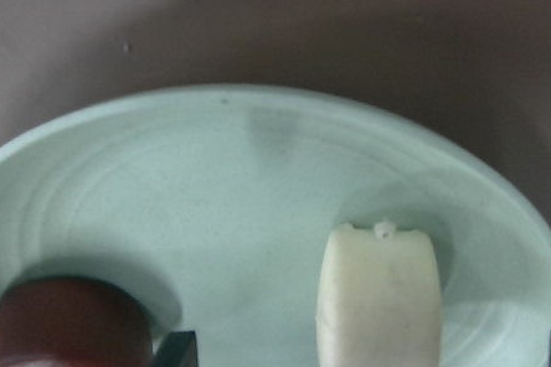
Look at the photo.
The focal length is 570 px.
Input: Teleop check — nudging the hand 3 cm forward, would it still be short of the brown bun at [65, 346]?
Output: No
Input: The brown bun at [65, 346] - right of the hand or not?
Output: No
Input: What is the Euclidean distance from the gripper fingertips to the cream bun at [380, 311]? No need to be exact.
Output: That's about 1 cm.
